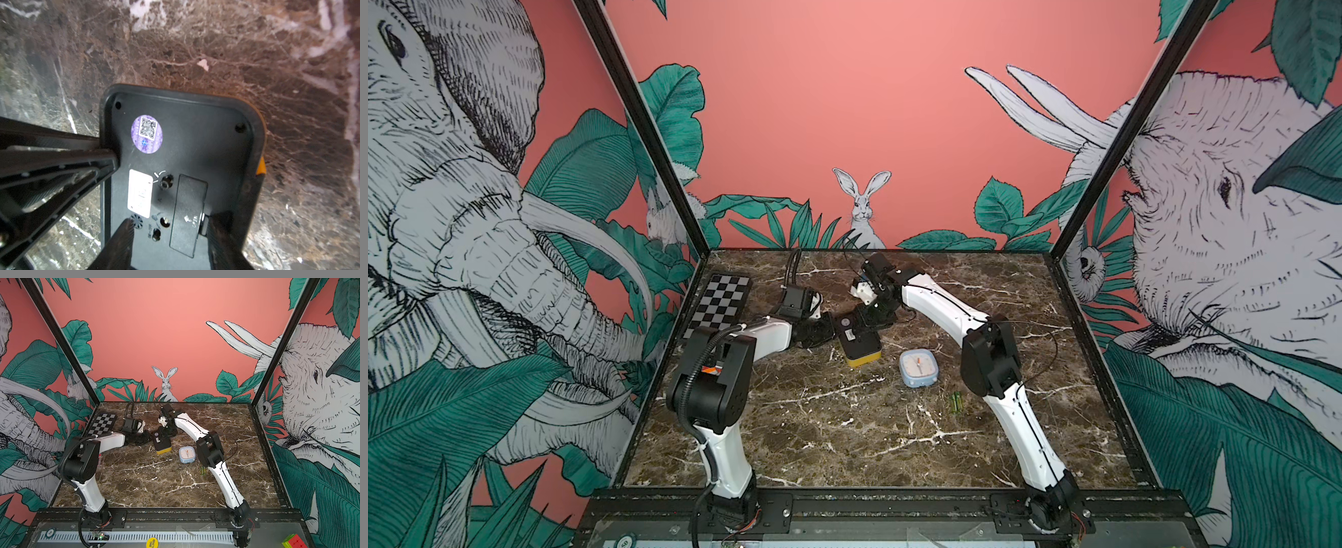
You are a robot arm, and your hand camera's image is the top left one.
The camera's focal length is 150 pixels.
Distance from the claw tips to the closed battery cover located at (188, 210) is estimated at 1.4 centimetres.
